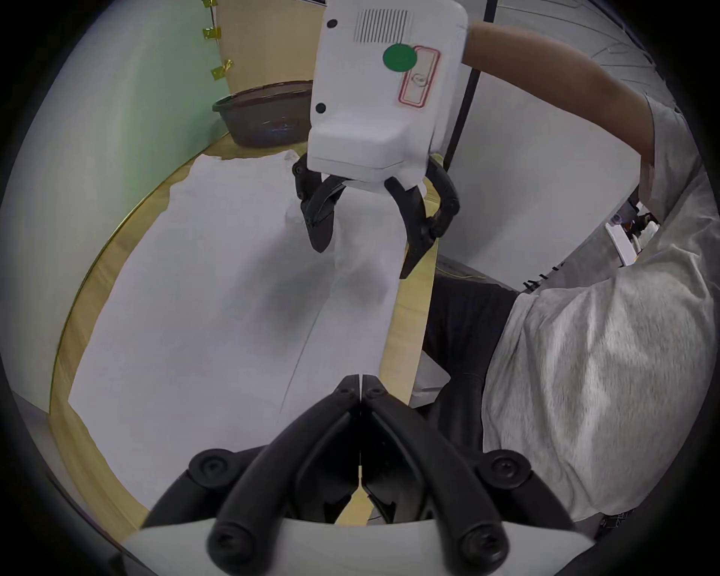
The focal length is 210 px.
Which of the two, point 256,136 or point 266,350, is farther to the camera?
point 256,136

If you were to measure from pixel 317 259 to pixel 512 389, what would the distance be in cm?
30.6

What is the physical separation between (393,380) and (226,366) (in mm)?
180

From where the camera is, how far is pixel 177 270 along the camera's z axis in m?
0.25

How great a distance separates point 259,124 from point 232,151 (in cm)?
15.0

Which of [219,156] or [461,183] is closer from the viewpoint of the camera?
[219,156]

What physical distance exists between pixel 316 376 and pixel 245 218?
0.27 metres

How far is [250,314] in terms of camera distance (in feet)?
0.74

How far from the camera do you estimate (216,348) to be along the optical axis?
201 millimetres

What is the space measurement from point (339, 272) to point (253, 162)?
0.37 metres

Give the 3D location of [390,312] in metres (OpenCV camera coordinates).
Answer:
(0.035, 0.027, 0.242)

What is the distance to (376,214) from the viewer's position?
31.8 centimetres

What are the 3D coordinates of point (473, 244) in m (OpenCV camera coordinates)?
(0.603, -0.238, 1.024)

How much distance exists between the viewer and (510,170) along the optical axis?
62.5 cm

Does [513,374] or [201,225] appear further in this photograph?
[201,225]

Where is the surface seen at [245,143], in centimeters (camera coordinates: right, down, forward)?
(-31.1, -39.3, 43.6)

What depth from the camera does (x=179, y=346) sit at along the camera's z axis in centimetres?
19.4

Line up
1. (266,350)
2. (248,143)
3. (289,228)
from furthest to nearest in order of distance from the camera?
(248,143) → (289,228) → (266,350)

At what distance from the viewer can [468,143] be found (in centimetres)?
63.4

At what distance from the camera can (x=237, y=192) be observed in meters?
0.34

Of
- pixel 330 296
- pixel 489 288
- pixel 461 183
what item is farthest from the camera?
pixel 461 183

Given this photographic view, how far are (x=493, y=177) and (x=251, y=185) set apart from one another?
87.3 centimetres

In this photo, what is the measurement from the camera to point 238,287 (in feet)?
0.79
